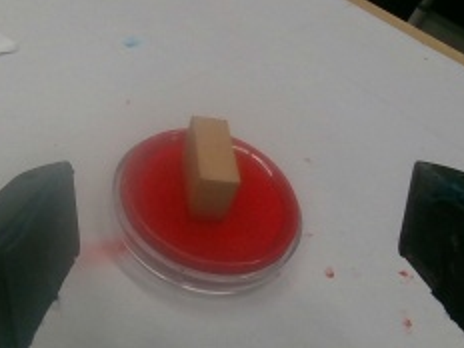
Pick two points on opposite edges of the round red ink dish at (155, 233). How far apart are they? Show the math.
True size ≈ 7.4 cm
Edge pixels: (116, 194), (298, 232)
Apparent size = sqrt((298 - 116)^2 + (232 - 194)^2) = 186 px
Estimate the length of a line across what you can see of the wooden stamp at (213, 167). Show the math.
True size ≈ 4.0 cm
Edge pixels: (213, 119), (213, 219)
Apparent size = 219 - 119 = 100 px
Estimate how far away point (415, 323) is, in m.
0.181
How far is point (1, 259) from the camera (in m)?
0.065
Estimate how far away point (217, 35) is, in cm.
31.0
